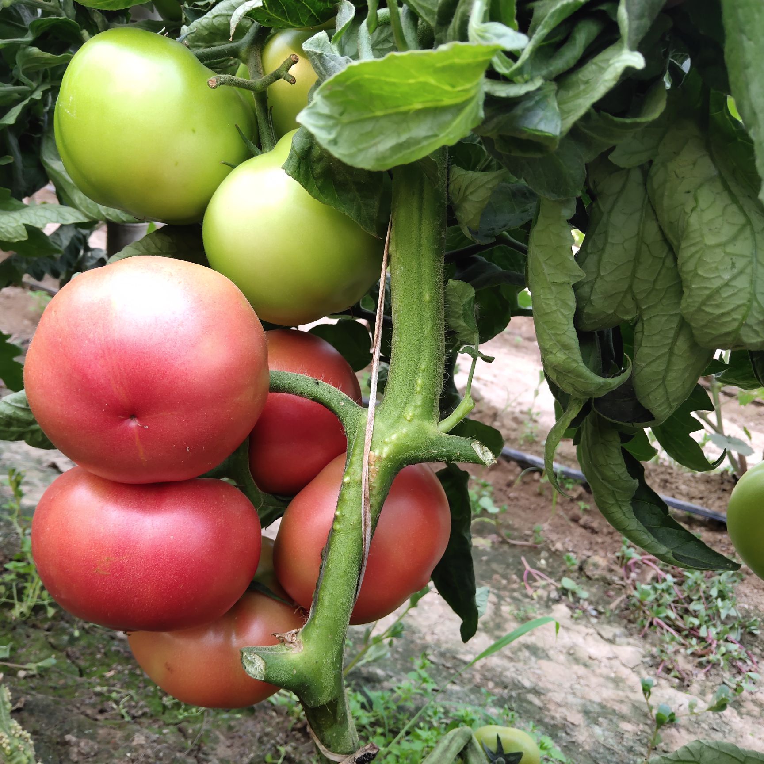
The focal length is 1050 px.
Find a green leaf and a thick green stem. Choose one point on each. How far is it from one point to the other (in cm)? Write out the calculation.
Green leaf: at (636, 288), depth ≈ 36.4 cm
Thick green stem: at (415, 292), depth ≈ 36.5 cm
Offset in the image plane ≈ 7.6 cm
Depth offset = 36.5 − 36.4 = 0.1 cm
Distance = √(offset in the image plane² + depth offset²) = √(7.6² + 0.1²) = 7.6 cm
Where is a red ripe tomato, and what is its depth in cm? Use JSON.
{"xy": [147, 369], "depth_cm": 34.5}
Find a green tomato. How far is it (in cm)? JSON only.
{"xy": [147, 125], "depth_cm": 38.6}
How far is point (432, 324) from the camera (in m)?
0.364
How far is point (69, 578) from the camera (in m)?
0.361
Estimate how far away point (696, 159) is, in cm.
34.5
